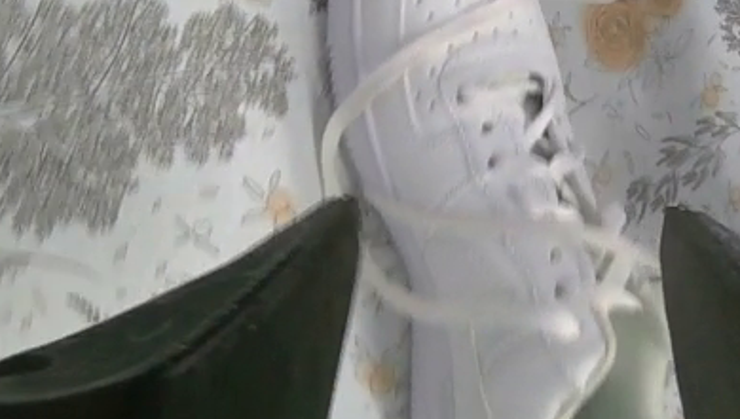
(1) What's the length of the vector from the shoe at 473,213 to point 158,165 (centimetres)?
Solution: 12.2cm
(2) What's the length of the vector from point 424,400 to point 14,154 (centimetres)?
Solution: 18.3cm
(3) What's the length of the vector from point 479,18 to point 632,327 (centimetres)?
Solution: 12.8cm
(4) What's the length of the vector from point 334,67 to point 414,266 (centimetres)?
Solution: 8.8cm
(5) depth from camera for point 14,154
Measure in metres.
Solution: 0.310m
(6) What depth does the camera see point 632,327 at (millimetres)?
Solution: 287mm
